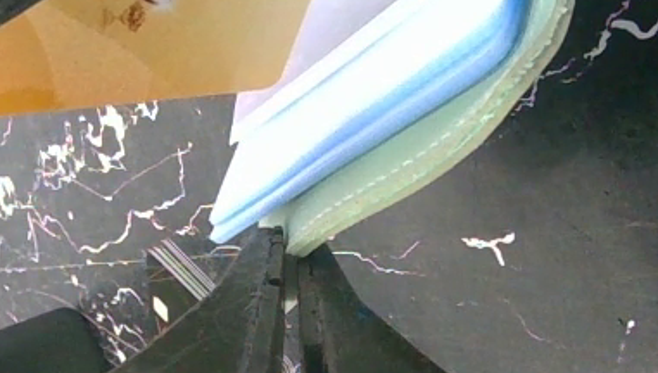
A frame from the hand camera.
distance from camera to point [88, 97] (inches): 4.4
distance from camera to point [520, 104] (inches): 6.4
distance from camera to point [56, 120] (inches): 14.6
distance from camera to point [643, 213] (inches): 5.8
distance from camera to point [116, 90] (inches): 4.5
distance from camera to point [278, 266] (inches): 4.8
